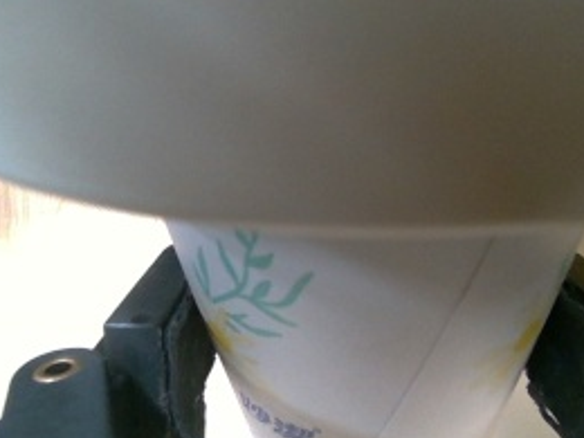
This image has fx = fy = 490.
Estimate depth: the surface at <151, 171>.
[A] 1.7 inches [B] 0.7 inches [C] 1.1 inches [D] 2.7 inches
A
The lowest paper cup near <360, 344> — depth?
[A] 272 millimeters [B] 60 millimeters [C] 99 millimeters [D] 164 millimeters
B
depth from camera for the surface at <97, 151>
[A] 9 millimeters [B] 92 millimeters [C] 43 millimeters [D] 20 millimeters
C
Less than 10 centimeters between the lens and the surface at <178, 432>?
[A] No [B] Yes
B
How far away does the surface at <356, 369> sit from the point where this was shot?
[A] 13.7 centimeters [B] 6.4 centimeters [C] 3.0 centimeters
B
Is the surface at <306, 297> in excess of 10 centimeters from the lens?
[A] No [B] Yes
A
